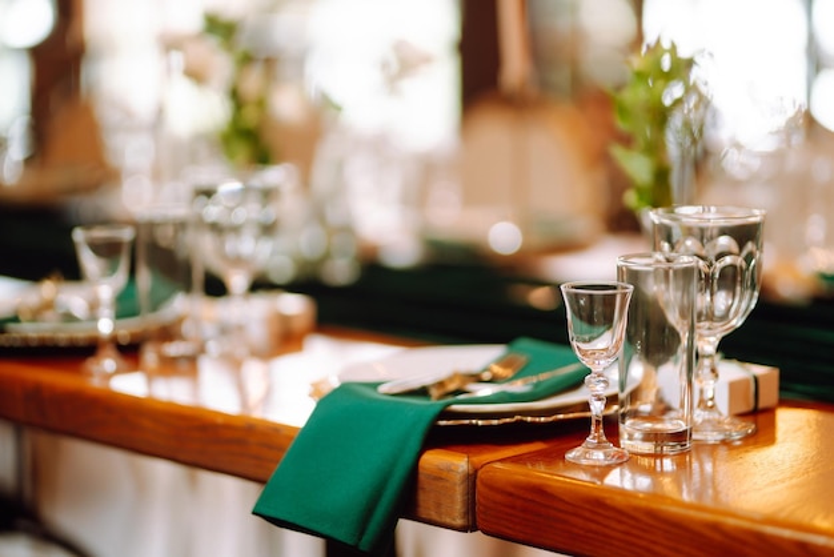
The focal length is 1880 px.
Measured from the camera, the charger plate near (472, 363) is 6 feet away.
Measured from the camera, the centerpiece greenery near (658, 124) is 5 feet away.
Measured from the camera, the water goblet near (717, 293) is 5 feet away.
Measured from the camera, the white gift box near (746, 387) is 5 feet away.
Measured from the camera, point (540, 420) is 5 feet away.
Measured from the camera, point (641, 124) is 5 feet away.
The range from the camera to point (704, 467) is 5 feet.
